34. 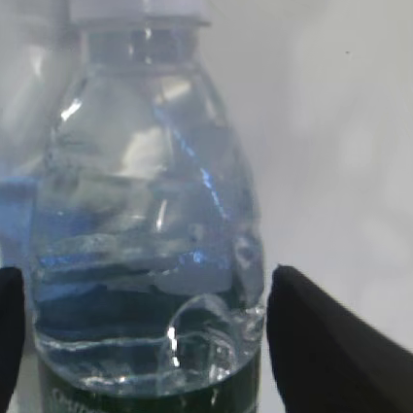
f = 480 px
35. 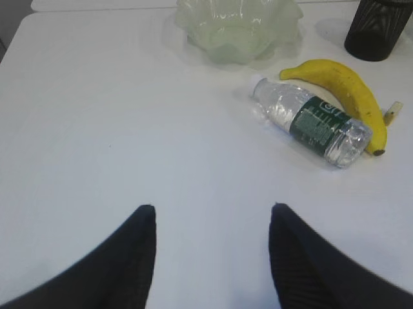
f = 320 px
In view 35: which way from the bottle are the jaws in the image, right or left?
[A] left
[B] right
[A] left
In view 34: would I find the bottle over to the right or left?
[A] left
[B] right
[A] left
